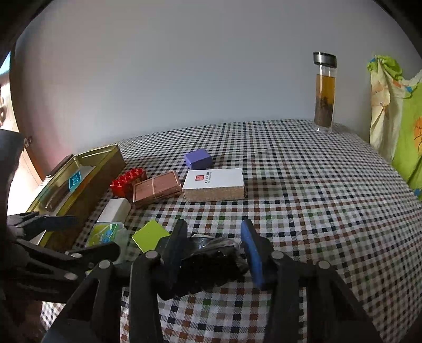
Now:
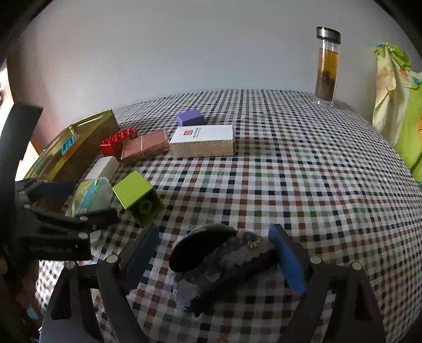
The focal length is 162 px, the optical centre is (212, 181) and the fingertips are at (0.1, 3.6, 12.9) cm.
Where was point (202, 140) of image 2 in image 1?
[214, 186]
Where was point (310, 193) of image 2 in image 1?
[316, 231]
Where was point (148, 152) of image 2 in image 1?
[161, 195]
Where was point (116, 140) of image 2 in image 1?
[126, 181]
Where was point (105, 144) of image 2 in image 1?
[115, 185]
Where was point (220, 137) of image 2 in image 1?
[232, 183]
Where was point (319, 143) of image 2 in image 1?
[322, 177]
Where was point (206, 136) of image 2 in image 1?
[218, 181]
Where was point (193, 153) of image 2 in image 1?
[206, 198]
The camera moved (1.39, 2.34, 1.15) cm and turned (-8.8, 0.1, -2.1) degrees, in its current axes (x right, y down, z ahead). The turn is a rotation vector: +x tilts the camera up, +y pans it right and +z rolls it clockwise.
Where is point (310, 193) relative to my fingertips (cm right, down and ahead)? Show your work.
In image 1: (316, 231)
Lens distortion: too large to triangulate
Depth ≈ 14.0 cm
Right of the camera ≈ 9.7 cm
Down from the camera ≈ 1.3 cm
Offset = (right, down, depth) − fingertips = (9.7, 1.3, 14.0) − (0.1, 3.6, 12.9) = (9.6, -2.3, 1.1) cm
Between the fingers? no
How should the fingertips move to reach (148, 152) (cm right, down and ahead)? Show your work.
In image 1: (161, 195)
Lens distortion: too large to triangulate
Depth ≈ 20.2 cm
Right of the camera ≈ -8.5 cm
Down from the camera ≈ -3.9 cm
Offset = (right, down, depth) − fingertips = (-8.5, -3.9, 20.2) − (0.1, 3.6, 12.9) = (-8.6, -7.5, 7.3) cm
Between the fingers? no
